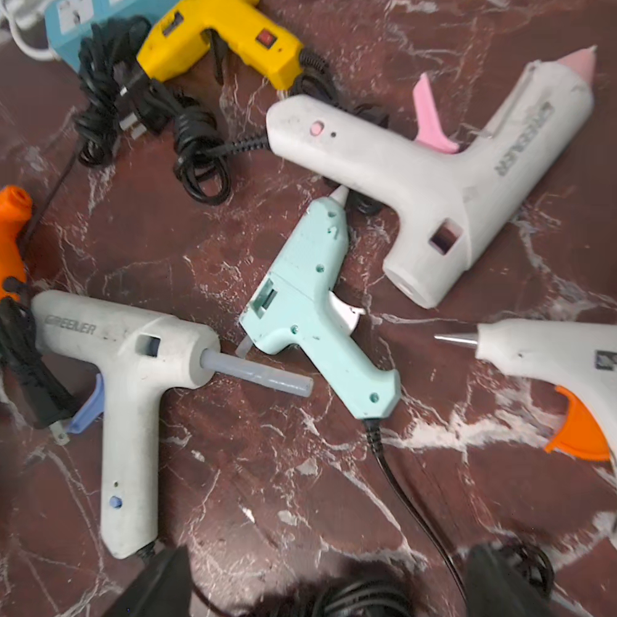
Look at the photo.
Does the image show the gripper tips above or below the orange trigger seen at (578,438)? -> Below.
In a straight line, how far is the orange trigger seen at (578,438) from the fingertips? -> 7.1 inches.
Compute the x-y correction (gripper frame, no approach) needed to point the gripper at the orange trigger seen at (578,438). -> 5.2 inches to the right; 2.2 inches down.
